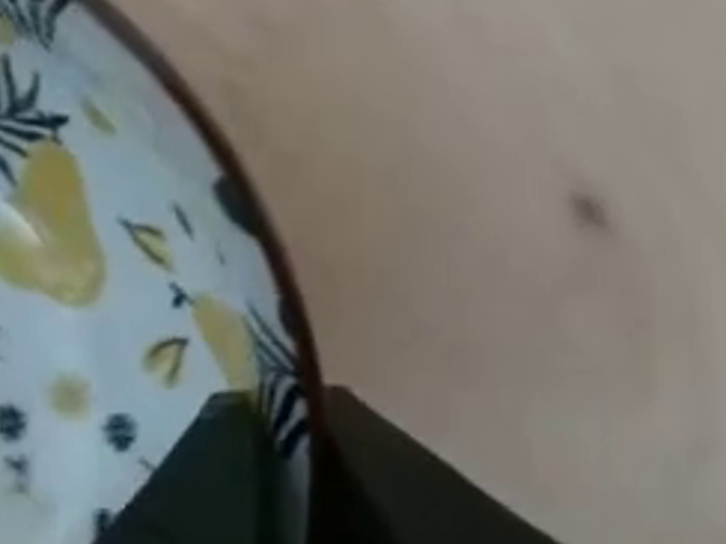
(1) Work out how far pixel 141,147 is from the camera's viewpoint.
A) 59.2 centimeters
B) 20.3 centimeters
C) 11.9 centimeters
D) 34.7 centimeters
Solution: C)
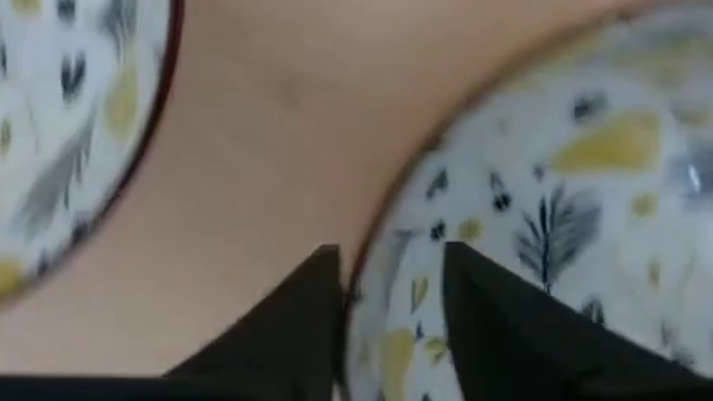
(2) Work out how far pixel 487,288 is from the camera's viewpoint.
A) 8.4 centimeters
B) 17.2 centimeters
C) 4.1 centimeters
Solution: A)
